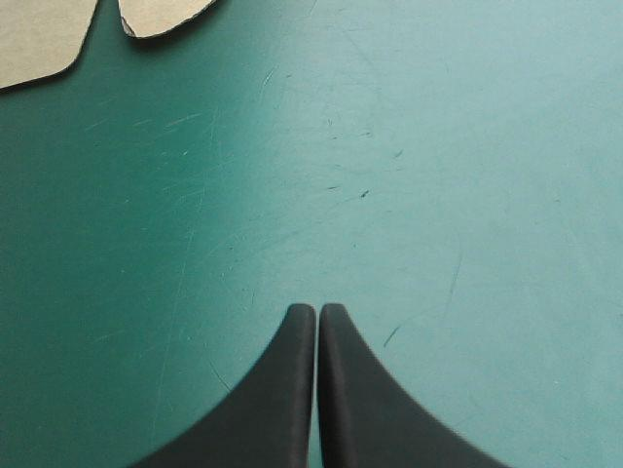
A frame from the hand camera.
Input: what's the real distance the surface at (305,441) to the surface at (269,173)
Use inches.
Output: It's about 8.7 inches.
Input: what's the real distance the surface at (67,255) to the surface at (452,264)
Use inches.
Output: It's about 8.1 inches.
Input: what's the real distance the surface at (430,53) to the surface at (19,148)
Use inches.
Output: It's about 10.4 inches.
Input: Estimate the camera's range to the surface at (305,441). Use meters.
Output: It's roughly 0.067 meters from the lens.
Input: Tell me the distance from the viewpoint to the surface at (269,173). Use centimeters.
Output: 27.9 centimeters.
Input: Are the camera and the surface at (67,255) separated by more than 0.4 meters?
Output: nope
